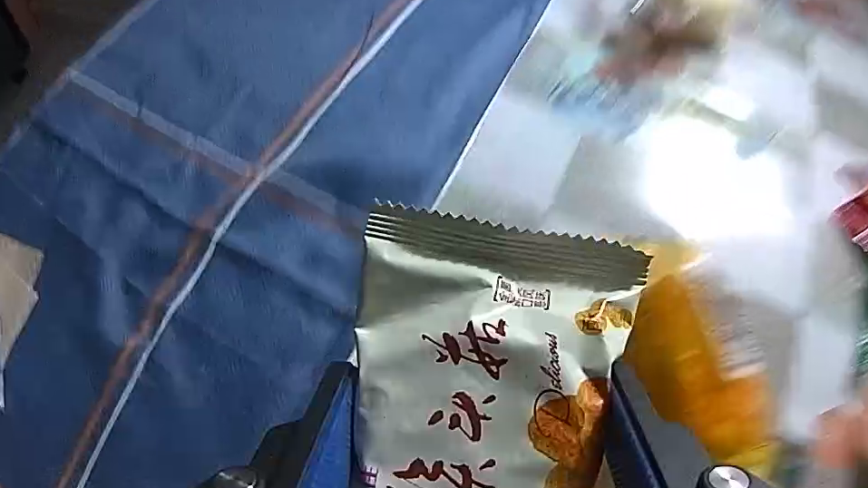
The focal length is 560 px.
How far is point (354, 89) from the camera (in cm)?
28.5
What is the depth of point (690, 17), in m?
0.298
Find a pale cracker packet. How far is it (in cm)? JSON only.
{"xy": [489, 336], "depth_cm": 10.8}
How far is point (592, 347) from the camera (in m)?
0.110
